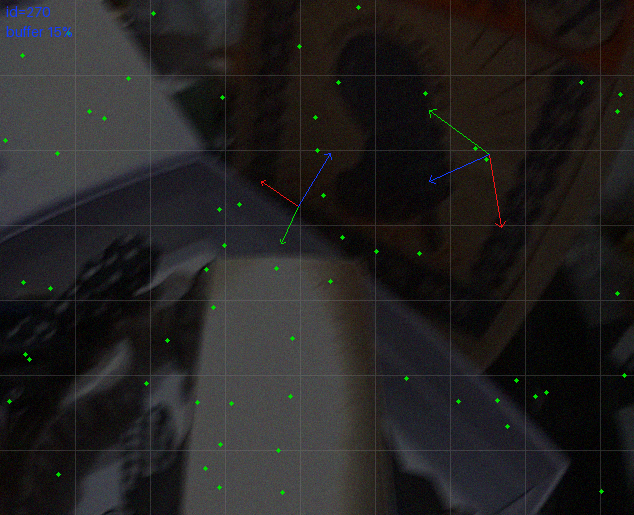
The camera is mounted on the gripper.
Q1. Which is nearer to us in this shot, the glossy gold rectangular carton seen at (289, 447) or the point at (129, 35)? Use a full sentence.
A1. Of the two, the glossy gold rectangular carton seen at (289, 447) and the point at (129, 35), the one nearest the camera is the glossy gold rectangular carton seen at (289, 447).

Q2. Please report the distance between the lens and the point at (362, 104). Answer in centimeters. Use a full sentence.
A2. The camera depth at the point at (362, 104) is 16.2cm.

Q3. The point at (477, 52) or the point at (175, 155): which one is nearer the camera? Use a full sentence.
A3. Between the point at (477, 52) and the point at (175, 155), the one more in the foreground is the point at (477, 52).

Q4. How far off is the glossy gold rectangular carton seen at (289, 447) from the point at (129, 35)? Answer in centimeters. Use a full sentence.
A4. The real-world distance between the point at (129, 35) and the glossy gold rectangular carton seen at (289, 447) is approximately 30.5cm.

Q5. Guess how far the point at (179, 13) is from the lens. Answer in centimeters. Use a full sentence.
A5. Seen from the camera, the point at (179, 13) lies at a depth of 32.5cm.

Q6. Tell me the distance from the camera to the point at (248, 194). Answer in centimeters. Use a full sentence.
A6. Seen from the camera, the point at (248, 194) lies at a depth of 20.0cm.

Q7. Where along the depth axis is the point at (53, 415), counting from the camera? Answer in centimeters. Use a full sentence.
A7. The point at (53, 415) is at a depth of 12.1cm.

